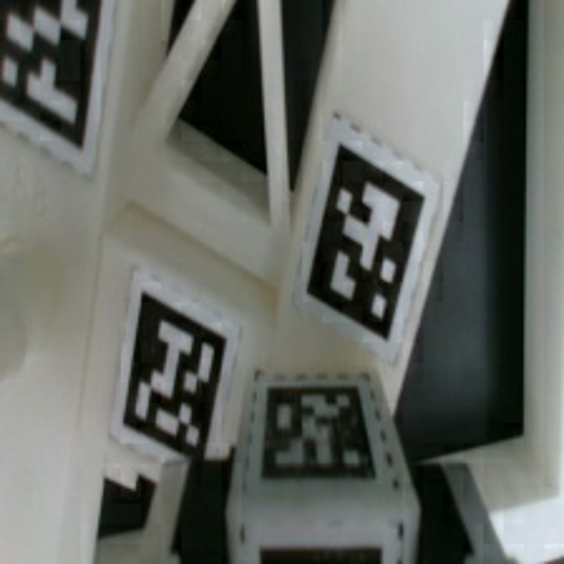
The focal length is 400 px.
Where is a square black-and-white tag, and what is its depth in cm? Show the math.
Location: (180, 353)
Endpoints: (120, 361), (230, 377)
Size in pixels = √((230 - 120)² + (377 - 361)²) = 111 px
Physical size ≈ 2.5 cm
Depth = focal length · physical size / size in pixels = 400 · 2.5 / 111 = 9.0 cm
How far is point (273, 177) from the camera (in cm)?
9.3
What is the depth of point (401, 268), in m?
0.087
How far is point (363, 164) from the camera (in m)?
0.083
